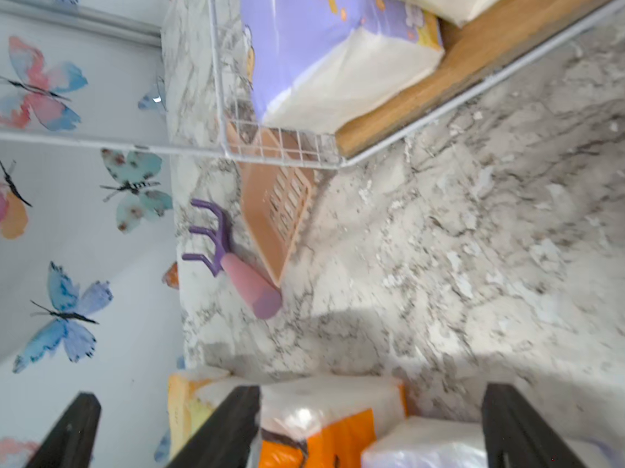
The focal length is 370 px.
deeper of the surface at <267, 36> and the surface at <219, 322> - The surface at <219, 322>
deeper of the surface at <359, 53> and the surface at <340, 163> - The surface at <340, 163>
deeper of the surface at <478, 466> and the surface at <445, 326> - The surface at <445, 326>
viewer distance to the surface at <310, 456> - 17.4 cm
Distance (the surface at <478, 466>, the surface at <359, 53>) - 14.6 cm
